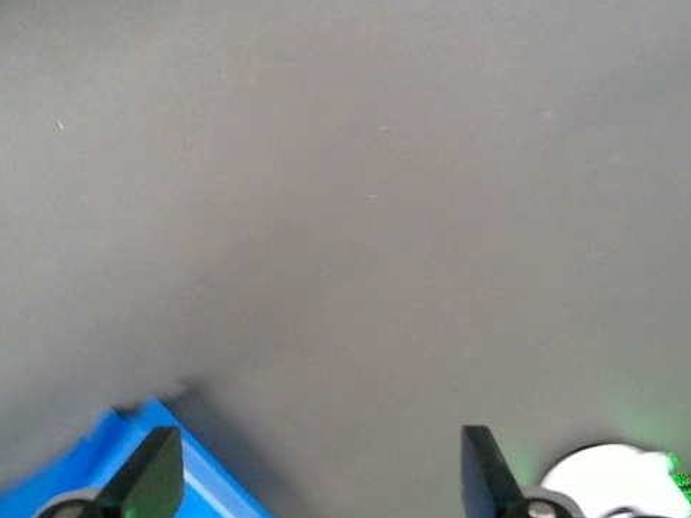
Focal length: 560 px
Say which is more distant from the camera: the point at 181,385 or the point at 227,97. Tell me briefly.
The farther one is the point at 181,385.
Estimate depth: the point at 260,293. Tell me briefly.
The point at 260,293 sits about 22.9 inches away.
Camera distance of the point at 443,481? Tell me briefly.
Estimated at 27.7 inches.
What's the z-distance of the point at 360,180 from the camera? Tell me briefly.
I'd say 21.5 inches.
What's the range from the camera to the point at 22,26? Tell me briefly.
Its depth is about 18.4 inches.
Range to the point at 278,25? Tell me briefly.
Approximately 19.1 inches.
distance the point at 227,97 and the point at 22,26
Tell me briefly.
I get 7.0 inches.
